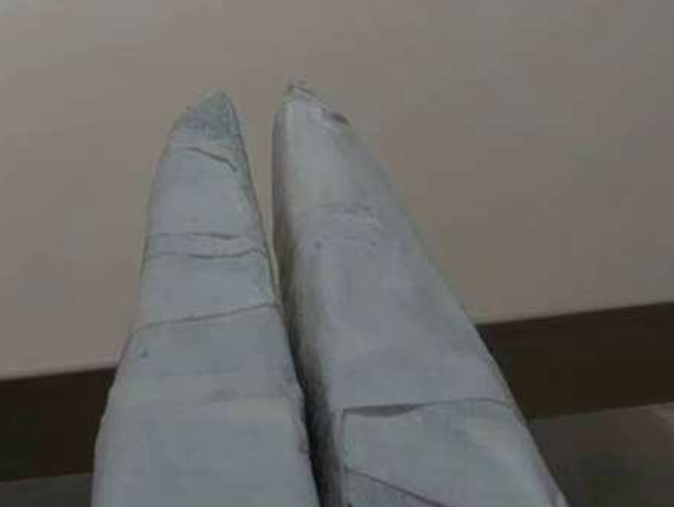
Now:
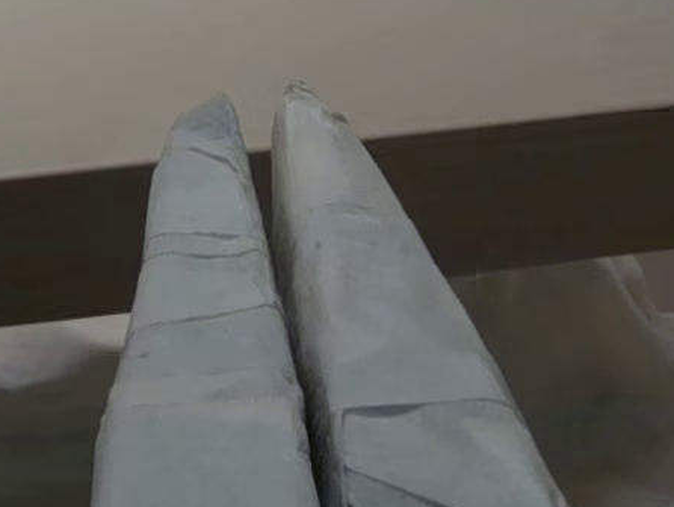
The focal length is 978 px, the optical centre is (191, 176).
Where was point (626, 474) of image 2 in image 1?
out of view
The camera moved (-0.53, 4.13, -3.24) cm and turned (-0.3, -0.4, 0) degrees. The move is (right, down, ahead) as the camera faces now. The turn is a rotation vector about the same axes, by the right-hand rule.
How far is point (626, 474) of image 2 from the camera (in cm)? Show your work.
Same point in image 1: out of view, so can't triangulate
Depth ≈ 63.6 cm
